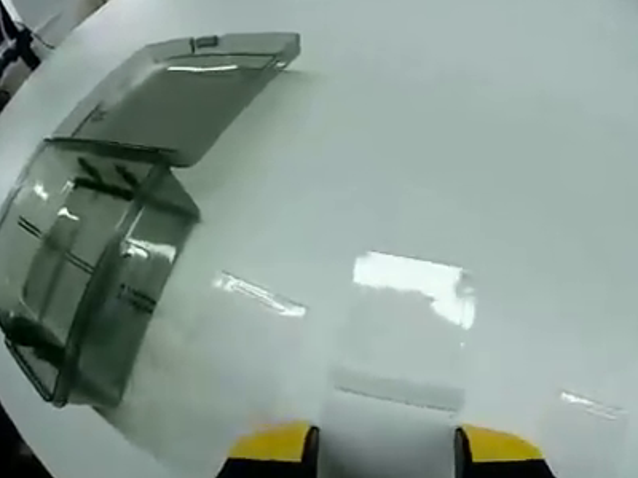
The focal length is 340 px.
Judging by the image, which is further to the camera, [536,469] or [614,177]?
[614,177]

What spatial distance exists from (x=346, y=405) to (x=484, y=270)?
3.21 inches

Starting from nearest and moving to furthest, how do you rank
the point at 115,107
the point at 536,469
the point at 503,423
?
1. the point at 536,469
2. the point at 503,423
3. the point at 115,107

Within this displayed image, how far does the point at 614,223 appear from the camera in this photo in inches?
5.11

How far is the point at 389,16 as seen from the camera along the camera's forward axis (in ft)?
0.800

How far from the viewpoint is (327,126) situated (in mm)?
185

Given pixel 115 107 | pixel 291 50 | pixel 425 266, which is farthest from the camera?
pixel 115 107

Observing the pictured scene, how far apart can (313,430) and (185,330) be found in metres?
0.081

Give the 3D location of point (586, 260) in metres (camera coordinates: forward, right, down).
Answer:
(0.125, 0.127, 0.007)

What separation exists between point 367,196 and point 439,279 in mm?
52

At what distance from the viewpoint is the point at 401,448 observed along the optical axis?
107 mm

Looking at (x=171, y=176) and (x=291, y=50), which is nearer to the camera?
(x=171, y=176)

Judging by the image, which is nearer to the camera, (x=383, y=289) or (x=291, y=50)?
(x=383, y=289)

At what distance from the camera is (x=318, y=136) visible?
0.183 meters

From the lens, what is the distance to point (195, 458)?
11.7 cm

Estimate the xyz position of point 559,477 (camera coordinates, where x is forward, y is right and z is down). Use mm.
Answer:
(85, 95, 97)

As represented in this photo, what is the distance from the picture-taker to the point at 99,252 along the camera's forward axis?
6.97 inches

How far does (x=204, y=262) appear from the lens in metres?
0.159

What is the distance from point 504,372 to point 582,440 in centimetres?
5.2

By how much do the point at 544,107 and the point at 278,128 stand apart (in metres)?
0.170

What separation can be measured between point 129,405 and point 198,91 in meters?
0.191

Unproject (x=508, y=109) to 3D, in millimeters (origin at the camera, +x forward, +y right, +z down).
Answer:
(175, 112, -85)

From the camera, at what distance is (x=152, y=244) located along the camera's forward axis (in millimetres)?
139
